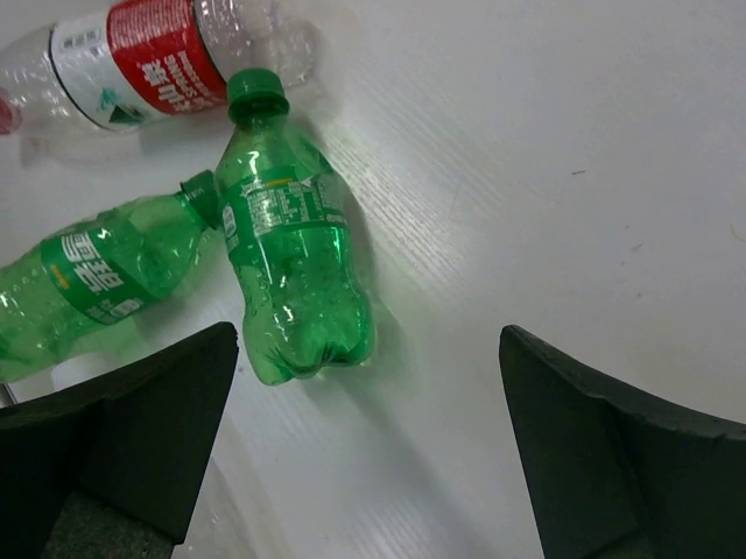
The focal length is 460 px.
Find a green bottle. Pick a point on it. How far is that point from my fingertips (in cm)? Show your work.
Where the fingertips would meet: at (365, 335), depth ≈ 14.9 cm
Green bottle: at (307, 319), depth ≈ 20.0 cm
Ahead = object depth - fingertip depth = 20.0 - 14.9 = 5.1 cm
Right of the fingertips ≈ -2.8 cm
Down from the fingertips ≈ 0.0 cm
Total distance = sqrt(ahead^2 + right^2 + down^2) = sqrt(5.1^2 + (-2.8)^2 + 0.0^2) = 5.8 cm
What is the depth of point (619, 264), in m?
0.22
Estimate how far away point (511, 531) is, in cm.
21.4
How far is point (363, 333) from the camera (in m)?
0.21
